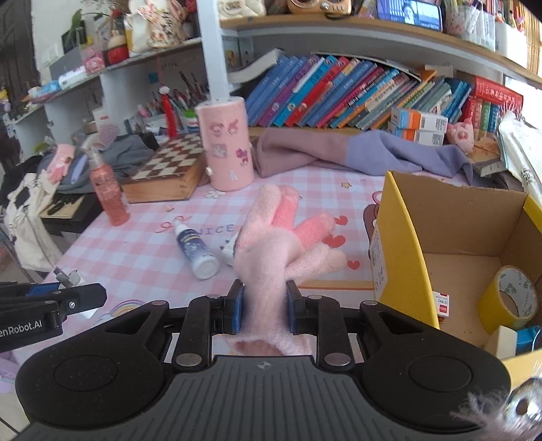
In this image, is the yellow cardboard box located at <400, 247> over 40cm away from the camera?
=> nope
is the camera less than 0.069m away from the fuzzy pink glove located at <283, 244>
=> nope
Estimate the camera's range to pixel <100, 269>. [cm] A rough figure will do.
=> Its depth is about 33cm.
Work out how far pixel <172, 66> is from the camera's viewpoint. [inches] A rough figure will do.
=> Estimated at 29in.
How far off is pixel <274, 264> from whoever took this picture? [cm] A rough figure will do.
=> It's 13cm away.
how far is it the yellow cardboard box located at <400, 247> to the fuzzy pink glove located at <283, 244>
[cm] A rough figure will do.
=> 11cm or so.
